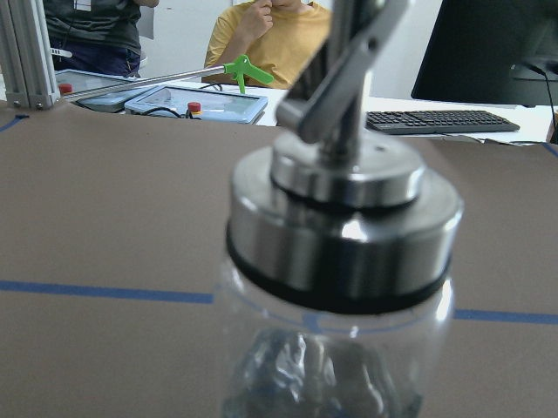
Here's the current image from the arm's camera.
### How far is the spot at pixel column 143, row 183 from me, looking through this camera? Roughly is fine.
0.44 m

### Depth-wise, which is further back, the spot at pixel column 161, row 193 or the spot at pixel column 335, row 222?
The spot at pixel column 161, row 193

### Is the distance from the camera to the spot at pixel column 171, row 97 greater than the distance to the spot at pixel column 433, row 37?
Yes

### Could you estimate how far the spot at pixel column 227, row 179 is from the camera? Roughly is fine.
0.46 m

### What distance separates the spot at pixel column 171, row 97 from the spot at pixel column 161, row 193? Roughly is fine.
0.65 m

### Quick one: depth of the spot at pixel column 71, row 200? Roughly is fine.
0.39 m

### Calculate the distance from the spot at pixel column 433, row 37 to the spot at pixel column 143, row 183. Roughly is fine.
0.54 m

